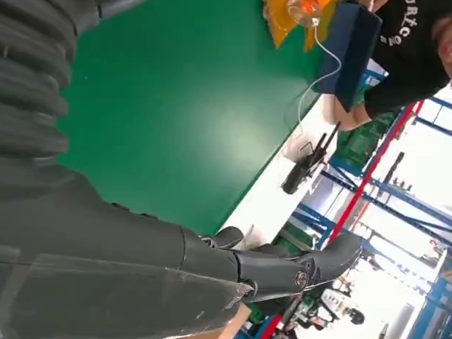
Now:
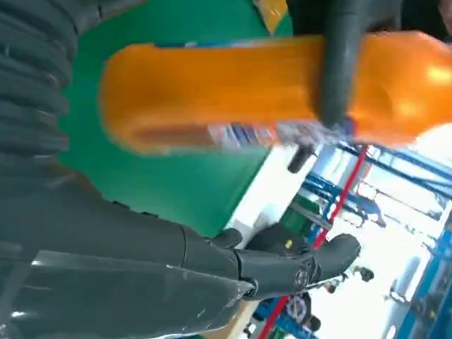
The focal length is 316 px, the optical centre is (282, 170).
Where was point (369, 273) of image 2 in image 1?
[359, 316]
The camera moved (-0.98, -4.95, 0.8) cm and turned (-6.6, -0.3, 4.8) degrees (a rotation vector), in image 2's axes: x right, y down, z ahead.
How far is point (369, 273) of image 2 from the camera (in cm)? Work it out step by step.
Match in image 1: (359, 316)
Lens distortion: small
Corrected for the turn = (359, 316) rotated by (6.6, 0.3, -4.8) degrees = (367, 267)
Disparity in y = 267 - 273 = -6 px, too small to triangulate
Depth by eye ≈ 314.0 cm
